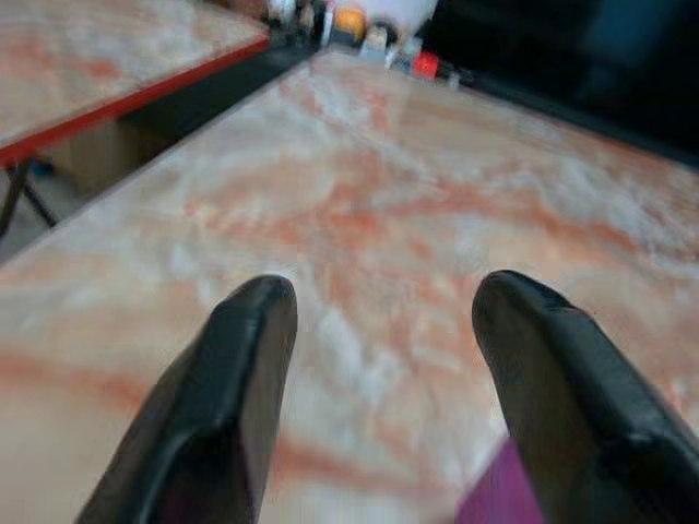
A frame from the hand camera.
<question>camera to the point at [97, 317] distance pls
[m]</question>
<answer>0.246</answer>
<question>camera to the point at [286, 215] distance pls
[m]</question>
<answer>0.364</answer>
<question>camera to the point at [440, 309] distance pls
[m]</question>
<answer>0.323</answer>
<question>camera to the point at [458, 152] distance pls
[m]</question>
<answer>0.560</answer>
<question>camera to the point at [116, 30] distance pls
[m]</question>
<answer>0.590</answer>
